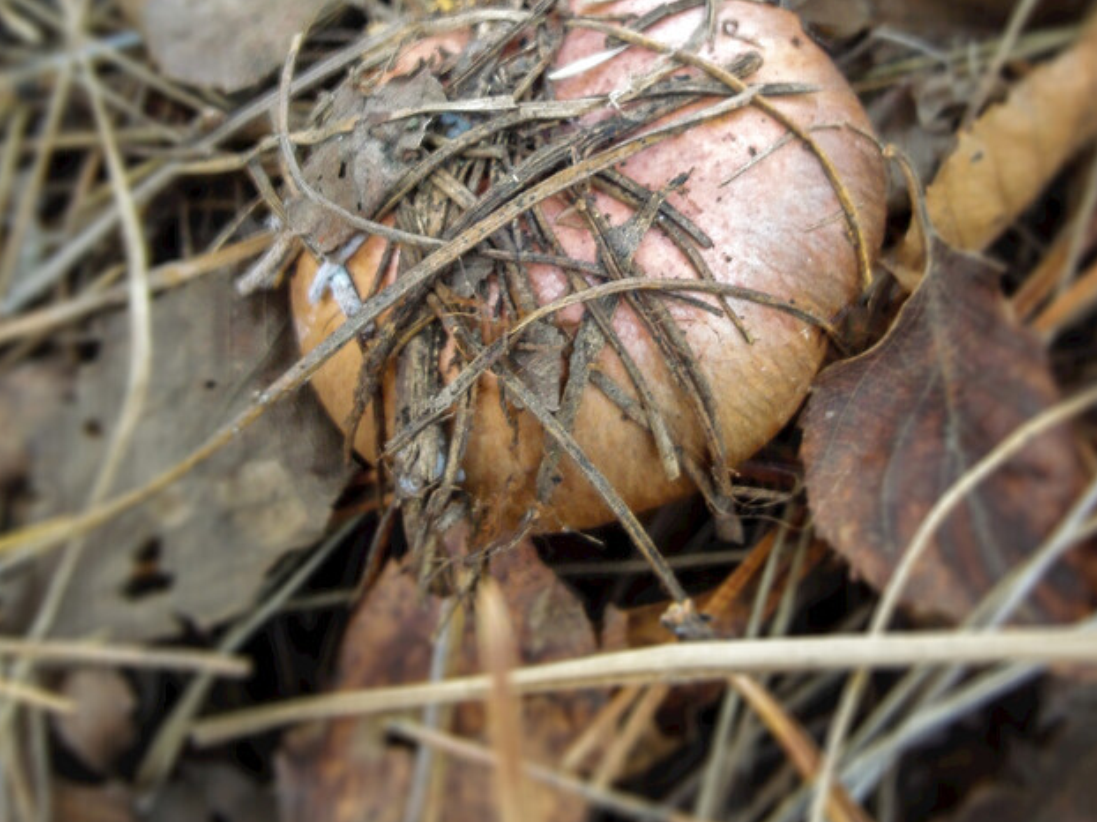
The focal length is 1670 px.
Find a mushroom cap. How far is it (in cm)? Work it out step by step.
Pixel: (667, 332)
Endpoints: (510, 533), (780, 7)
Apparent size = √((780 − 510)² + (533 − 7)²) = 591 px
Physical size ≈ 5.2 cm
Distance = focal length × physical size / apparent size = 1670 × 5.2 / 591 = 14.7 cm
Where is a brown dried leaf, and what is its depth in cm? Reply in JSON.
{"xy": [468, 803], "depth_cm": 20.1}
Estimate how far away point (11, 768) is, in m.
0.208
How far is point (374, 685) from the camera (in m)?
0.197
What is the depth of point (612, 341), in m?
0.142
